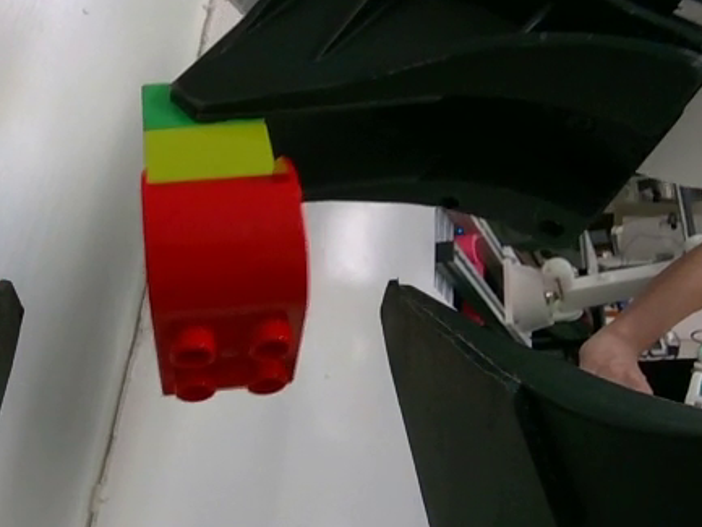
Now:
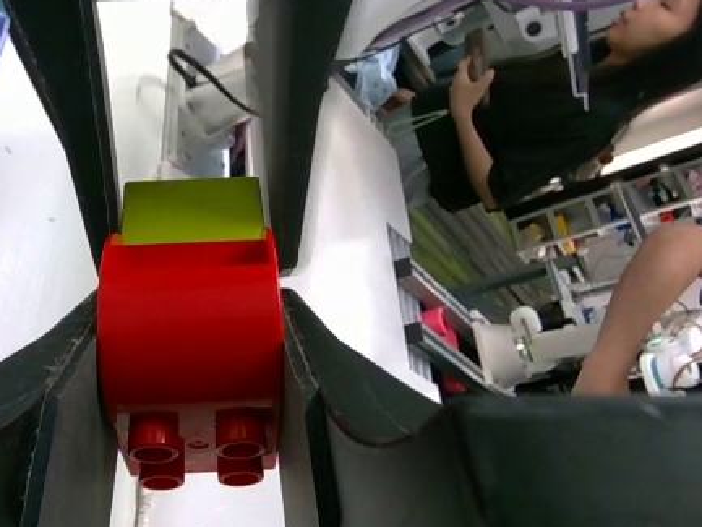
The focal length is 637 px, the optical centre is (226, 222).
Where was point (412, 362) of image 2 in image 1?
[437, 281]
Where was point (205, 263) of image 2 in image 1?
moved
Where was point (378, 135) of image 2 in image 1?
hidden
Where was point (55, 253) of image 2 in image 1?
[84, 49]
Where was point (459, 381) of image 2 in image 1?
[479, 314]
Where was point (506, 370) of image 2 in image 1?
[528, 313]
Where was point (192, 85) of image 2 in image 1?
out of view
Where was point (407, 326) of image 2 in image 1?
[439, 244]
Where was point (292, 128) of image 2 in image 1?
moved
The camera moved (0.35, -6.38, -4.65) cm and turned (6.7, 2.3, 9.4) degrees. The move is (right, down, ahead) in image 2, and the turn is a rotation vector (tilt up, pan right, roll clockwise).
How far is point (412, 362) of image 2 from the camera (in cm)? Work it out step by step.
Match in image 1: (437, 281)
Lens distortion: small
Corrected for the turn = (437, 281) rotated by (-6.7, -2.3, -9.4) degrees = (425, 322)
Disparity in y = 322 - 362 = -40 px
Pixels from centre = 322 - 222 = 100 px
Depth = (focal length * move down - pixels from centre * move ahead) / disparity = (637 * (-6.38) - 100 * (-4.65)) / (-40) = (-4064.06 - (-465)) / (-40) = -3599.06 / (-40) = 90.0 cm
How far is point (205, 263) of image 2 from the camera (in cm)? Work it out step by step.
Match in image 1: it moved, so can't triangulate
Estimated depth: about 12.6 cm
